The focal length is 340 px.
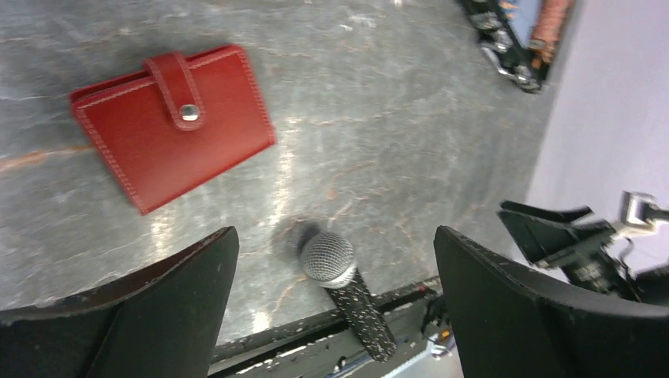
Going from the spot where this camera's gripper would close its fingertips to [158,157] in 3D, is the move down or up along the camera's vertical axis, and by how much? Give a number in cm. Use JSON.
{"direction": "up", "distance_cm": 3.8}

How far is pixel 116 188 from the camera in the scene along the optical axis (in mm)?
207

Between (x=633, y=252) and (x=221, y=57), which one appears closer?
(x=221, y=57)

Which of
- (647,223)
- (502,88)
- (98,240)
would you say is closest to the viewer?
(98,240)

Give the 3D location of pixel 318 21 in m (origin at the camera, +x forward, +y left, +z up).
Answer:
(0.275, 0.018, 0.137)

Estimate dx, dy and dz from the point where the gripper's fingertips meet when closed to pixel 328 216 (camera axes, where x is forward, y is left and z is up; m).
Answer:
(0.194, 0.010, -0.007)

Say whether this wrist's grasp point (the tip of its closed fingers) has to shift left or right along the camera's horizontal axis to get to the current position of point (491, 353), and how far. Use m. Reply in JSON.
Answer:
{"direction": "right", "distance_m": 0.044}

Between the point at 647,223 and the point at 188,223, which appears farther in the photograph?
the point at 647,223

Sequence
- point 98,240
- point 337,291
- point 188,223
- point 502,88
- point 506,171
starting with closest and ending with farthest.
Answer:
point 98,240 → point 188,223 → point 337,291 → point 502,88 → point 506,171

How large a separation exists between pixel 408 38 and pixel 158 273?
0.34 m

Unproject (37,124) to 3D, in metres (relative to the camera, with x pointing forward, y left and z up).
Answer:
(0.175, 0.157, 0.035)

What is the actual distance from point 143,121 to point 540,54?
0.56 metres

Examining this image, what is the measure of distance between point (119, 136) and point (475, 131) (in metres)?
0.47

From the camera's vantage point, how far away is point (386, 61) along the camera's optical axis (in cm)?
34.1

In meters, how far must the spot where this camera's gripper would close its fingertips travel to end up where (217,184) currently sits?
0.14

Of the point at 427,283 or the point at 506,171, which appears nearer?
the point at 427,283

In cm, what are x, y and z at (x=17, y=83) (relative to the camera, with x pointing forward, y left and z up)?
(16.6, 15.8, 5.3)

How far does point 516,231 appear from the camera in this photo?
454 mm

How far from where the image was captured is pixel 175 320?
0.09m

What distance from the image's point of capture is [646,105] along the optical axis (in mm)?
663

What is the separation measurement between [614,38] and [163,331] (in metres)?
0.93

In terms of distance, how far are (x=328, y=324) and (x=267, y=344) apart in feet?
0.27

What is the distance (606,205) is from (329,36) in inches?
28.32

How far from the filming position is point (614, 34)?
2.282 feet

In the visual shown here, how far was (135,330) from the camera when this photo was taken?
73mm

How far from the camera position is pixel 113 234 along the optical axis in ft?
0.70

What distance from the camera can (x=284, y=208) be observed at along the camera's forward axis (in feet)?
0.99
